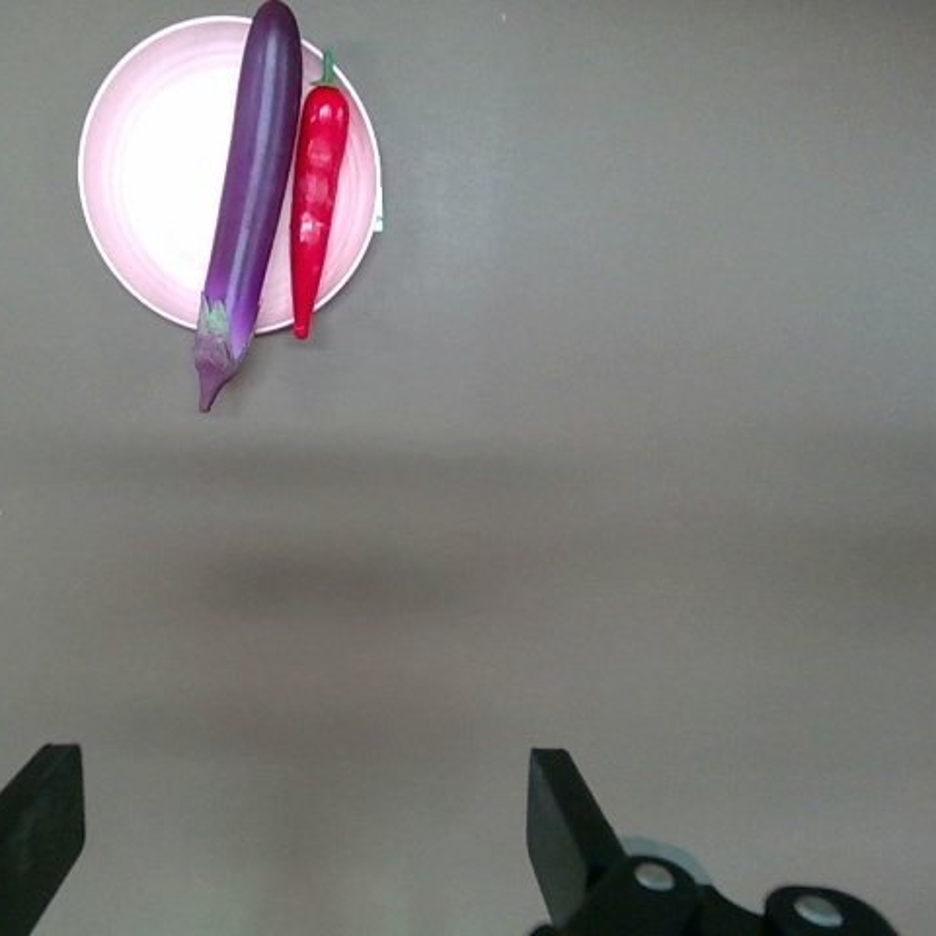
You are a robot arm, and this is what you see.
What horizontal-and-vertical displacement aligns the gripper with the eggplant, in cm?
5.9 cm to the left and 21.3 cm up
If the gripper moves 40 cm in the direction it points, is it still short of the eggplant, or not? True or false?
false
